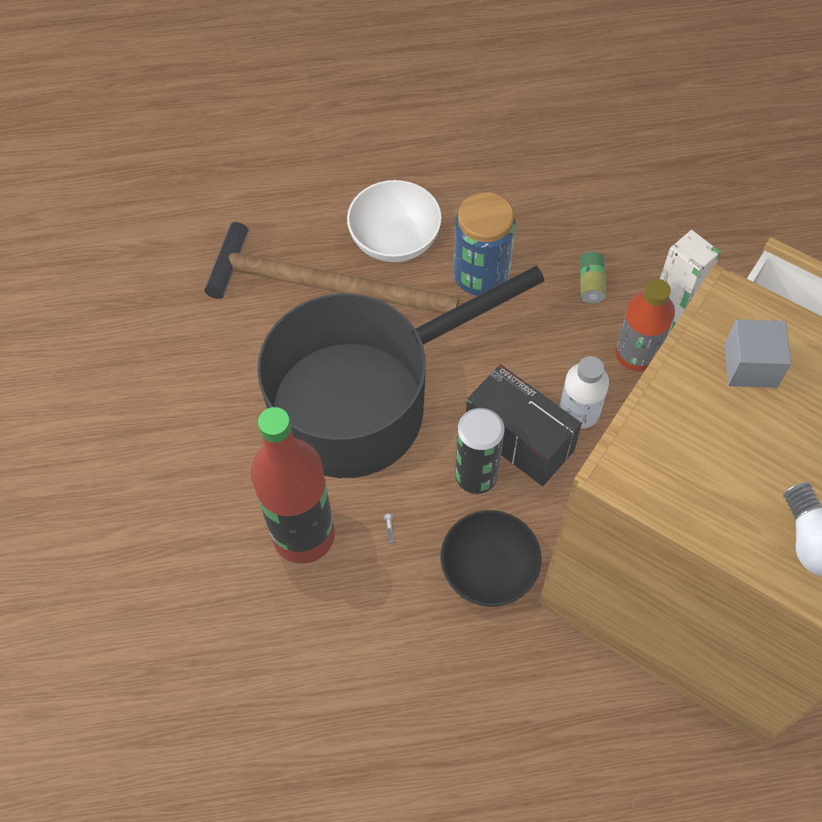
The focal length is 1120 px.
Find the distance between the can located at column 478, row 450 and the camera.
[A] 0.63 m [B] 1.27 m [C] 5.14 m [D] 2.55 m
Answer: B
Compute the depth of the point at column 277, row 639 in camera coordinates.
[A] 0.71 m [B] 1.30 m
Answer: B
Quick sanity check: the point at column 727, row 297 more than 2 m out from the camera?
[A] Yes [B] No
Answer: B
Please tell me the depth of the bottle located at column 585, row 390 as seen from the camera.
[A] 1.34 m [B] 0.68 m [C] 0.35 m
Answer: A
